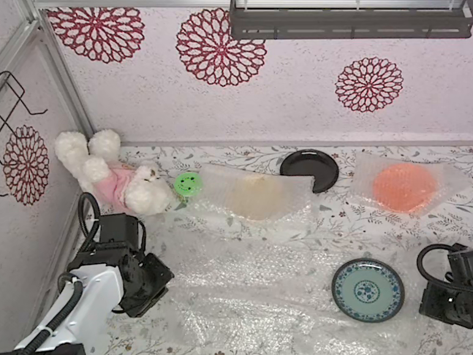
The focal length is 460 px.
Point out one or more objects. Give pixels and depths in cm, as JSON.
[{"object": "dark grey plate", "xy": [307, 161], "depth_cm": 118.0}, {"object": "orange plate in bubble wrap", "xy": [410, 183], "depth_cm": 110.8}, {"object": "green round toy", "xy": [189, 184], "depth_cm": 109.1}, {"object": "yellow plate in bubble wrap", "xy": [247, 194], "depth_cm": 108.8}]
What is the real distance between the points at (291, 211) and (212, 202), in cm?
18.5
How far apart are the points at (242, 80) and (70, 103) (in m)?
0.43
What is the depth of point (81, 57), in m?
1.06
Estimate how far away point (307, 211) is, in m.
1.01
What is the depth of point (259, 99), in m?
1.17
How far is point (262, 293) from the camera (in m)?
0.95
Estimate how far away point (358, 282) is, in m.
0.97
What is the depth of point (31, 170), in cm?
98.8
